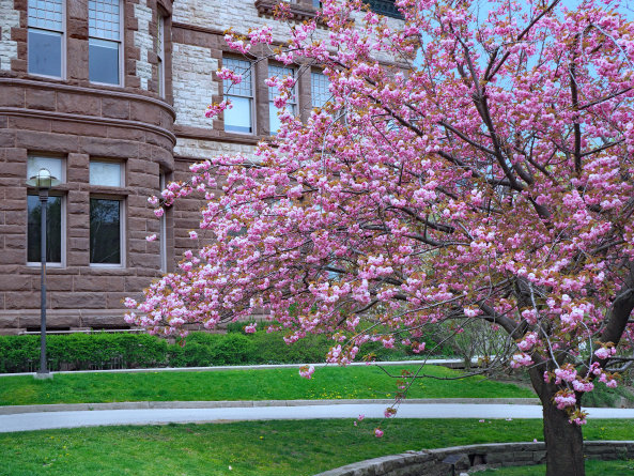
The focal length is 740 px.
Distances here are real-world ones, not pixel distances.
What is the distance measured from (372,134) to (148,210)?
10.6 m

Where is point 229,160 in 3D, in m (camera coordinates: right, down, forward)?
(-1.31, -1.15, 11.10)

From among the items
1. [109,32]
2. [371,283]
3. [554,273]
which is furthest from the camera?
[109,32]

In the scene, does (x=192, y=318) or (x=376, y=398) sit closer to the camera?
(x=192, y=318)

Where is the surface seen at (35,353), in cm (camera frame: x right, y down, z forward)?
(-615, 252, 1628)

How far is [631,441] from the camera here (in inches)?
479

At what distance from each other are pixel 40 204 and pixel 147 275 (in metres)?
3.17

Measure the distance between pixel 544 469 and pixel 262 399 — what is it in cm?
627

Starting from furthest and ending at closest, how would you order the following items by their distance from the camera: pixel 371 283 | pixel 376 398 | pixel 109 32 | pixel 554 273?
pixel 109 32 → pixel 376 398 → pixel 371 283 → pixel 554 273

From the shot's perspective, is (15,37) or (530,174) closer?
(530,174)

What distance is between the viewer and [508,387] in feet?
65.0

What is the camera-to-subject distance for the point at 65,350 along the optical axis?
54.1 ft

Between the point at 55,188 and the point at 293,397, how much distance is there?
7945mm

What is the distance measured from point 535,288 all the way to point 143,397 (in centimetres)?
892

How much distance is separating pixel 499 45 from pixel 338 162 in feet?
8.31

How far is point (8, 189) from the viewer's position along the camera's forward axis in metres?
17.8

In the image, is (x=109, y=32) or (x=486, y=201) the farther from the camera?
(x=109, y=32)

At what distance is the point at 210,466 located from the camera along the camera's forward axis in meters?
8.72

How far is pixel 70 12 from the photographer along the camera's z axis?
744 inches

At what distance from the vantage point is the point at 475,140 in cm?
1029

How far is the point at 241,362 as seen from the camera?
19290 millimetres

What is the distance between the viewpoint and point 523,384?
20759 millimetres

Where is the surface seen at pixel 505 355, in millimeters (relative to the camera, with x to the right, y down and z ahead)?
(2014, 1259, 7962)
